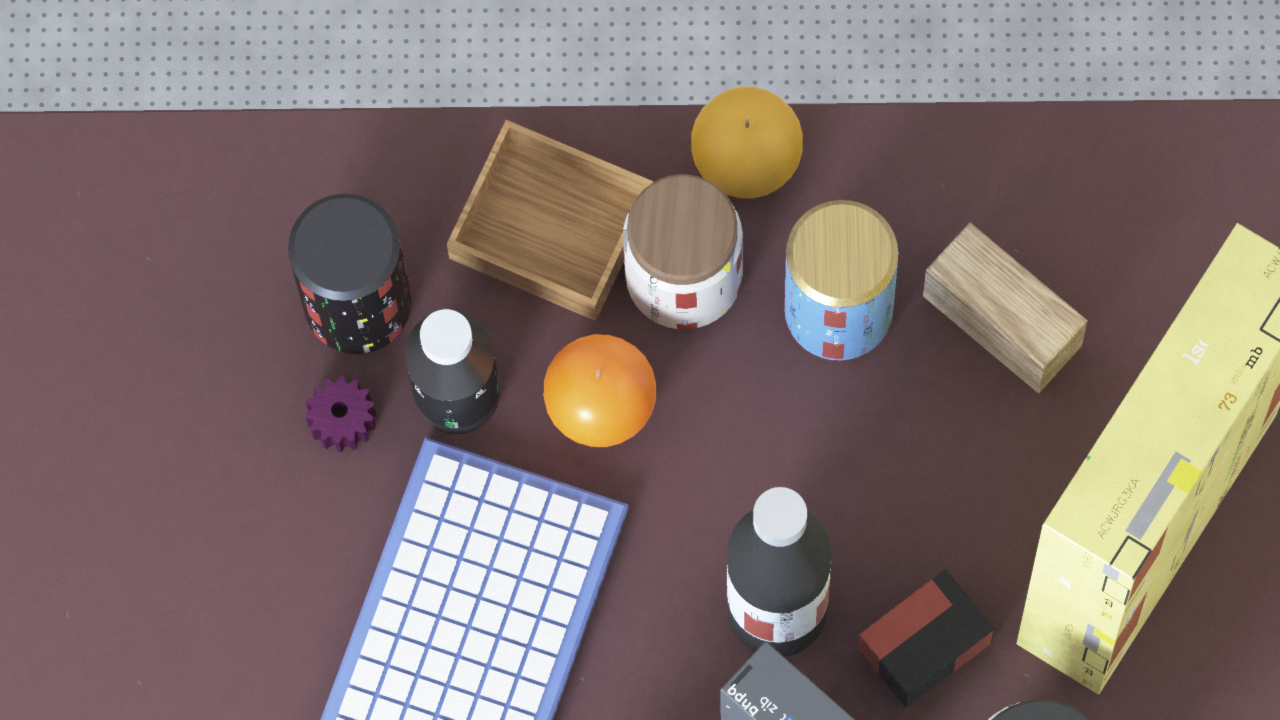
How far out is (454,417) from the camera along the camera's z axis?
3.167 meters

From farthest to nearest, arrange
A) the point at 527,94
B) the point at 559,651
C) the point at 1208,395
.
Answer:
the point at 527,94, the point at 559,651, the point at 1208,395

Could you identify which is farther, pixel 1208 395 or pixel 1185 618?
pixel 1185 618

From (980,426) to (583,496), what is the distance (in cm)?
24.5

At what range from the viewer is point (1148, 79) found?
4.225 m

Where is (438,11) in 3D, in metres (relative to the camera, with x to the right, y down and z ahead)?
(-0.162, -0.281, 4.252)

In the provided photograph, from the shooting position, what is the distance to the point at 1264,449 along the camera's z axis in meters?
3.193

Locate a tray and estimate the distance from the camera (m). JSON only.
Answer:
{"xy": [547, 220], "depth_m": 3.238}

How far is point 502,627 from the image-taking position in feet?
10.357

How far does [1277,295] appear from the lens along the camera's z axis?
9.564 feet

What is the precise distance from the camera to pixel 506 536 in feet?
10.397

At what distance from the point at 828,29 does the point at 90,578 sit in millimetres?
1229

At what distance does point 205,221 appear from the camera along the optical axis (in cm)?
324.5

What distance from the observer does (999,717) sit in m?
3.010

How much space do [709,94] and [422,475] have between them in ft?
3.604

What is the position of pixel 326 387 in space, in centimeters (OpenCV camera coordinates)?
(-18.9, 1.7, 319.2)

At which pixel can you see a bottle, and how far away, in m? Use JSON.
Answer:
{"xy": [778, 574], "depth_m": 3.005}

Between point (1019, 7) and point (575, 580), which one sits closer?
point (575, 580)

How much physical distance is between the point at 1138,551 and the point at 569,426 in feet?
1.400
